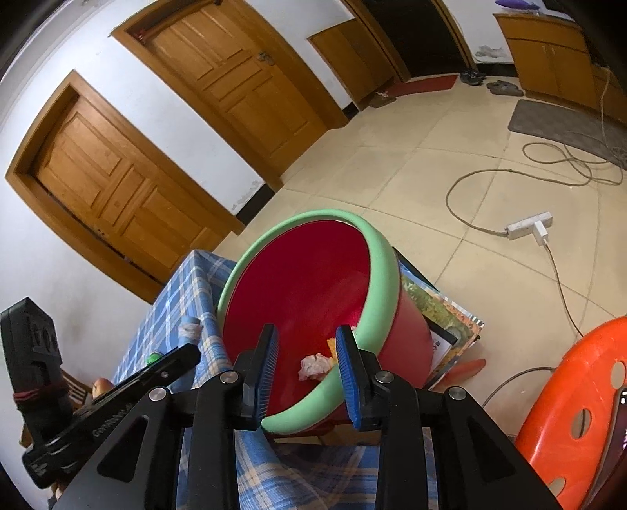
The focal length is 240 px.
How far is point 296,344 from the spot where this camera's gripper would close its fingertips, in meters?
0.275

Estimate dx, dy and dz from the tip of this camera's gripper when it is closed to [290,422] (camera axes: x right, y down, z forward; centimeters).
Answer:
(-1.4, 7.1, 1.6)

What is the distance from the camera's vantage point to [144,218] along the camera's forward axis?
1.605 m

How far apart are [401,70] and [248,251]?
2742 mm

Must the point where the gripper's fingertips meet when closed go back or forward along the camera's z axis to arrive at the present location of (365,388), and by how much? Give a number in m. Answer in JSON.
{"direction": "back", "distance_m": 0.055}

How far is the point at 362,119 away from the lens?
177.2 cm

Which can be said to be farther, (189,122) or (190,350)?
(189,122)

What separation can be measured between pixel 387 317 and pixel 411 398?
90mm

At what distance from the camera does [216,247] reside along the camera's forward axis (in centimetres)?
199.2

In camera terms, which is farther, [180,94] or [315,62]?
[315,62]

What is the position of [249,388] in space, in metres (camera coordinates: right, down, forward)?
(-0.021, 0.041, 0.075)

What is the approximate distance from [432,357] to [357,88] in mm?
2373

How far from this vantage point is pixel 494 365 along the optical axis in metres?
0.435

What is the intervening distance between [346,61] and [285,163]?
3.909 ft

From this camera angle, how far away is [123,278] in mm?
1456

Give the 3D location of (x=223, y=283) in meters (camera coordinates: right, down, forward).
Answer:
(-0.167, 0.029, 0.459)

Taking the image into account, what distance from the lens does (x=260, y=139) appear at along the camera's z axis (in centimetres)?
181.4

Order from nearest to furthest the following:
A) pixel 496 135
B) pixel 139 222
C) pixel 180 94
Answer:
pixel 496 135, pixel 180 94, pixel 139 222

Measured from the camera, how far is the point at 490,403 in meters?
0.392

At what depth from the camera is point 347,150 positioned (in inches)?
61.83

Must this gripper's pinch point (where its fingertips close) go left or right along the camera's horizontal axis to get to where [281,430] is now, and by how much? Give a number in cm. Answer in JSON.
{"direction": "left", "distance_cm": 2.1}

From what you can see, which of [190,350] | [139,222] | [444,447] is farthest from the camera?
[139,222]

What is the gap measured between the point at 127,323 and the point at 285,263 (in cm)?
198.1

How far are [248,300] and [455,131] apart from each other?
1377mm

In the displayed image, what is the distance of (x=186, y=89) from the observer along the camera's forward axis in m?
1.188

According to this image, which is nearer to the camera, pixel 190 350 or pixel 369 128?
pixel 190 350

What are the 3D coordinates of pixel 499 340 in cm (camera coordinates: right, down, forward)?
(49.1, 18.4, 46.1)
